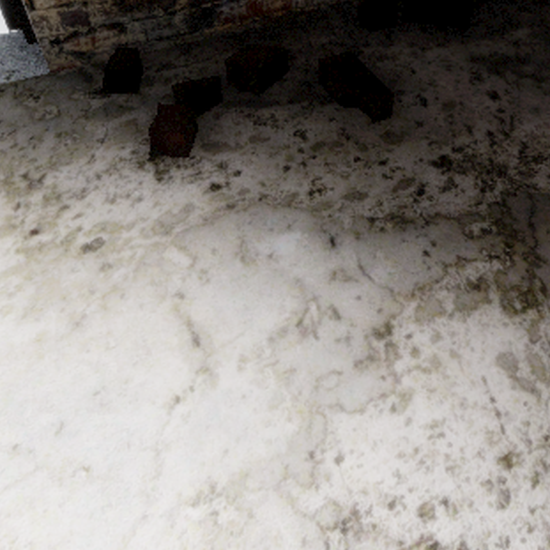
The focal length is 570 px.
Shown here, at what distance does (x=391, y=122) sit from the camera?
1759 millimetres

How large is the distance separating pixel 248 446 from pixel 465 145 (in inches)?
43.2

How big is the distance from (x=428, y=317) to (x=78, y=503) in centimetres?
79

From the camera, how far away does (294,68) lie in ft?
6.37

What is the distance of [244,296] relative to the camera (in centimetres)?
140

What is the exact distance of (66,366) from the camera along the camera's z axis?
132 centimetres

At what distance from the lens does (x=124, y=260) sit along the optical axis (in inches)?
58.1

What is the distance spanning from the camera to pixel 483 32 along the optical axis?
2079mm

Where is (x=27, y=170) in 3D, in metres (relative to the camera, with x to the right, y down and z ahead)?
(-0.66, -0.30, 1.67)

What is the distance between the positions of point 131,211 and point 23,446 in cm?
60

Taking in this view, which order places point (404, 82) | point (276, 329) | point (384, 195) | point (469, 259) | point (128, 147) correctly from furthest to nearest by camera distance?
1. point (404, 82)
2. point (128, 147)
3. point (384, 195)
4. point (469, 259)
5. point (276, 329)

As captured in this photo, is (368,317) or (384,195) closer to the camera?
(368,317)

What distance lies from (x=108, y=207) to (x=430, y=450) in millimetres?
1007

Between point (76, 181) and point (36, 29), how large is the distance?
56 centimetres

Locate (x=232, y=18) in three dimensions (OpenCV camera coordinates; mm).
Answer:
(-150, -950, 2032)

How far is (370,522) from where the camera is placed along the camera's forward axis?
3.60ft

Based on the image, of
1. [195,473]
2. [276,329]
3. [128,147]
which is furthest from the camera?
[128,147]

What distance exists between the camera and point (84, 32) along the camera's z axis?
187cm

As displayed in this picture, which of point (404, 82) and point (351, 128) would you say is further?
point (404, 82)

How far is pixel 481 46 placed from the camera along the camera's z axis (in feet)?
6.62

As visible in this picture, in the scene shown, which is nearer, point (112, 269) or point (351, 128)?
point (112, 269)

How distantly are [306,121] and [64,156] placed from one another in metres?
0.71

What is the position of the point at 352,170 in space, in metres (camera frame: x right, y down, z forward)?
(0.24, -0.31, 1.63)
